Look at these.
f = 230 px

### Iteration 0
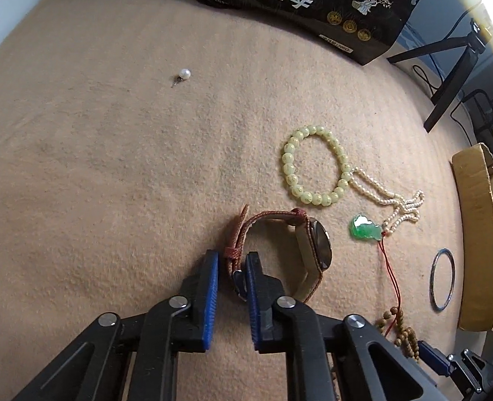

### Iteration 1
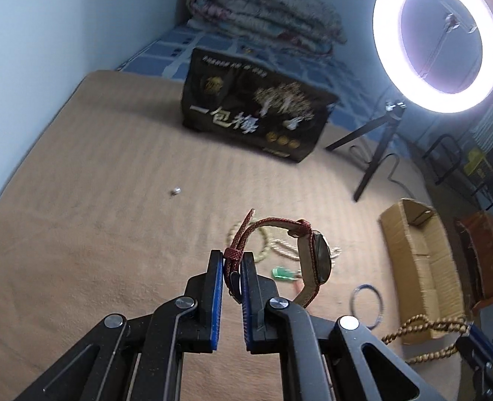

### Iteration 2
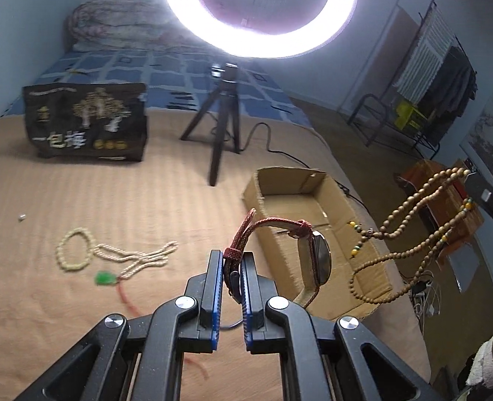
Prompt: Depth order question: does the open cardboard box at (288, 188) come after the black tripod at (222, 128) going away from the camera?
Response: yes

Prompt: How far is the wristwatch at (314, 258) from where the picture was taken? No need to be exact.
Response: roughly 119 millimeters

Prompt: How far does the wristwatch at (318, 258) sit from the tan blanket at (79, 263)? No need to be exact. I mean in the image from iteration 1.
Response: roughly 245 millimeters

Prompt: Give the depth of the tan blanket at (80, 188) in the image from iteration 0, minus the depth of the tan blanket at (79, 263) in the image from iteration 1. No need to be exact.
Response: -93 millimeters

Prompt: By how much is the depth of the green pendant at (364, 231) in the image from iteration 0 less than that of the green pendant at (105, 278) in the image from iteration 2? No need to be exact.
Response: 78 millimeters

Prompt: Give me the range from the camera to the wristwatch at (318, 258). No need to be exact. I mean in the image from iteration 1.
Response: roughly 117 millimeters

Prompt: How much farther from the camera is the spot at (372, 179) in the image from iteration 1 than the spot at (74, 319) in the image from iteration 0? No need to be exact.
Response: 385 millimeters

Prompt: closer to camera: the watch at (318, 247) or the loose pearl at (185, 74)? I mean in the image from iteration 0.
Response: the watch

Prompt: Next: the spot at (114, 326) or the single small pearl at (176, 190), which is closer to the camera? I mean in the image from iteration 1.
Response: the spot at (114, 326)

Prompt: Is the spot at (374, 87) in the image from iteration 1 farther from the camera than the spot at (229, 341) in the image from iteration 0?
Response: yes

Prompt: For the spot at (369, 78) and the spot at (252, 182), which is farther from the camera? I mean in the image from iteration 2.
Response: the spot at (369, 78)

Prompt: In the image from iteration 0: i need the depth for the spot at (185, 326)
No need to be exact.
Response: roughly 67 millimeters

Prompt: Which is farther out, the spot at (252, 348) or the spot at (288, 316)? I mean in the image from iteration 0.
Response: the spot at (252, 348)

